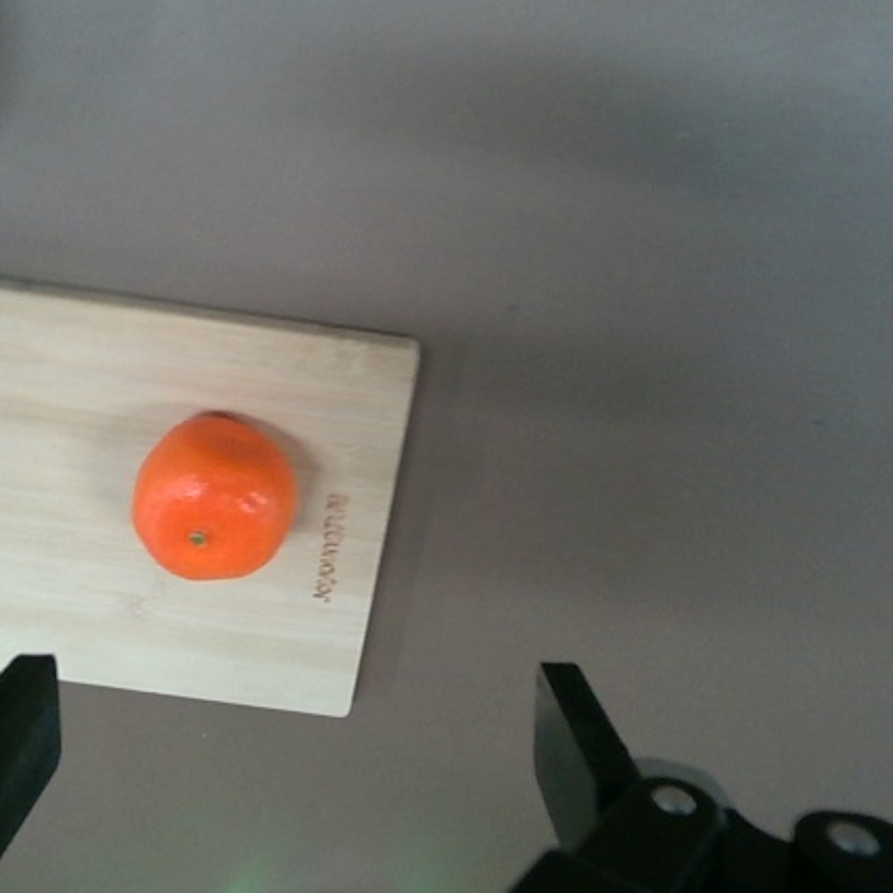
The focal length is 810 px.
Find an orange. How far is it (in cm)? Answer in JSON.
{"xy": [214, 496], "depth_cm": 35.0}
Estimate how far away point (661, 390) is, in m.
0.397
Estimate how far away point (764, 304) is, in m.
0.377
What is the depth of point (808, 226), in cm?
36.1
